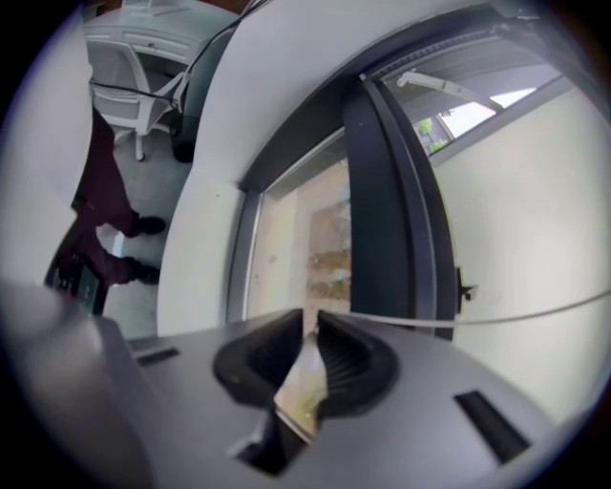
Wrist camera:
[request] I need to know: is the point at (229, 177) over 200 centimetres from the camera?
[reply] Nope.
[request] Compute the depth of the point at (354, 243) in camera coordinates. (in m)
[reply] Roughly 0.165 metres.
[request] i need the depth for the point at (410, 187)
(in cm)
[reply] Roughly 11.1 centimetres.
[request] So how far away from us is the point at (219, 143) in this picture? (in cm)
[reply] Roughly 43.9 centimetres.
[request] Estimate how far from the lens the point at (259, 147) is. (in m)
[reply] Roughly 0.471 metres.
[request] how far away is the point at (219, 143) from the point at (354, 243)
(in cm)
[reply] Roughly 61.7 centimetres.
